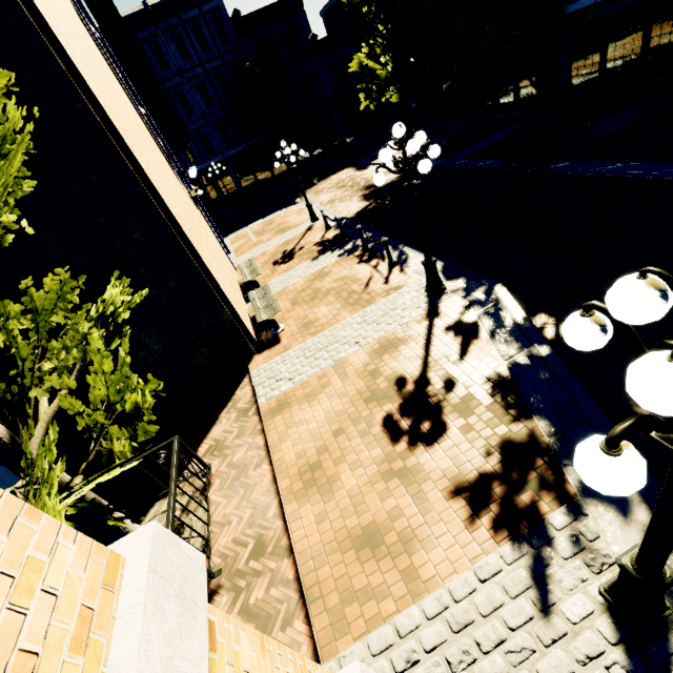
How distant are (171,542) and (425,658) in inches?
134

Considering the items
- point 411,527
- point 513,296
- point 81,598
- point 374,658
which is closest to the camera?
point 81,598

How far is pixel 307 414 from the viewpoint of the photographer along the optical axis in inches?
259

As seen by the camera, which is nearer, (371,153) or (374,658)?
(374,658)

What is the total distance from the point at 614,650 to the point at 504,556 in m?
1.02

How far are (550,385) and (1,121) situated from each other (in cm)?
731

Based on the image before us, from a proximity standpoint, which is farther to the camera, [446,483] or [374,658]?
[446,483]

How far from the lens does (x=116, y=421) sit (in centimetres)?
857

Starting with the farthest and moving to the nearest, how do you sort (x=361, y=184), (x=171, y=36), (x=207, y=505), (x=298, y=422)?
(x=171, y=36)
(x=361, y=184)
(x=298, y=422)
(x=207, y=505)

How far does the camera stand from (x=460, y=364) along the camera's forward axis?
617 centimetres

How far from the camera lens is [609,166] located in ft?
32.4

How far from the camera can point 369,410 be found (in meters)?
6.11

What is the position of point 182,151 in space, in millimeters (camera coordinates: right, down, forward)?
(-12769, -15296, 27891)

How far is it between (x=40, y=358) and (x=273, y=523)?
424cm

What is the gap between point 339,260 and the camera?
39.0 feet

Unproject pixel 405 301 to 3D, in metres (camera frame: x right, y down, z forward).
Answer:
(1.71, -0.87, 8.35)

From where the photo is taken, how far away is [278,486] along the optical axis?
5.71 m

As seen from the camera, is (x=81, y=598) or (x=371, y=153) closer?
(x=81, y=598)

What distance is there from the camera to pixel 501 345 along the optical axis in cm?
613

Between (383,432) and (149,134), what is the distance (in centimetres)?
1213

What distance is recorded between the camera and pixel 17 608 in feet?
2.96

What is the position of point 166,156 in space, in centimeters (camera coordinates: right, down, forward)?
(-632, -671, 1252)

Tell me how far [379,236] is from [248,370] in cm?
684
